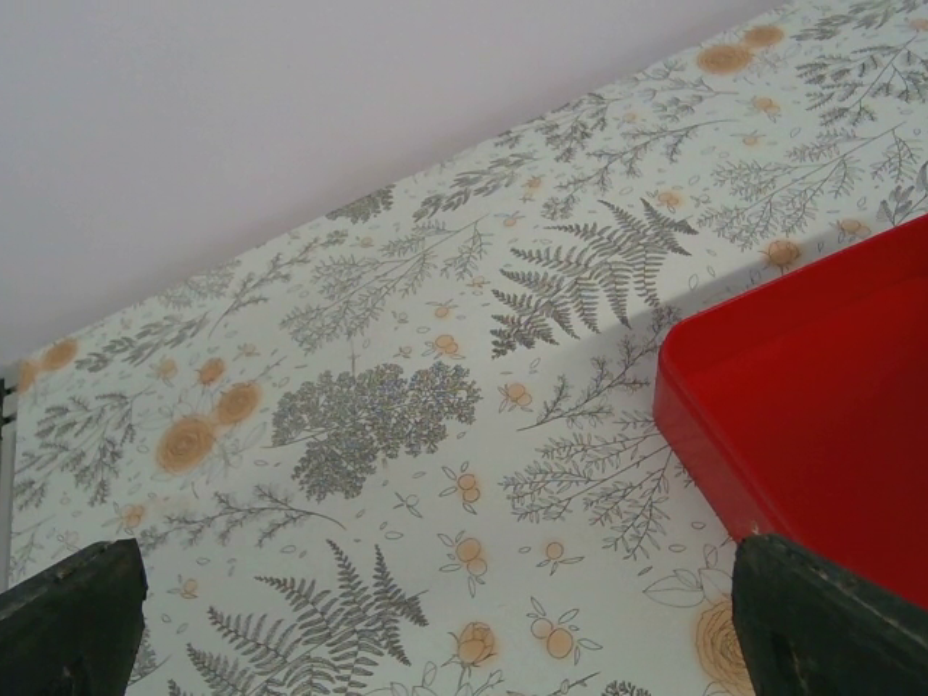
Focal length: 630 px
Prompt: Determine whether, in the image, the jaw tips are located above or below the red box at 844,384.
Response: The jaw tips appear below the red box at 844,384 in the image.

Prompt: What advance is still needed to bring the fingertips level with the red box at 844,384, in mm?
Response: The red box at 844,384 is 207 mm ahead.

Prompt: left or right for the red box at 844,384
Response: Right, as far as I can tell.

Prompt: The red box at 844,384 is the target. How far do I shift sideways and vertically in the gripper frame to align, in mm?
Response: The gripper should go 208 mm right and 78 mm down.

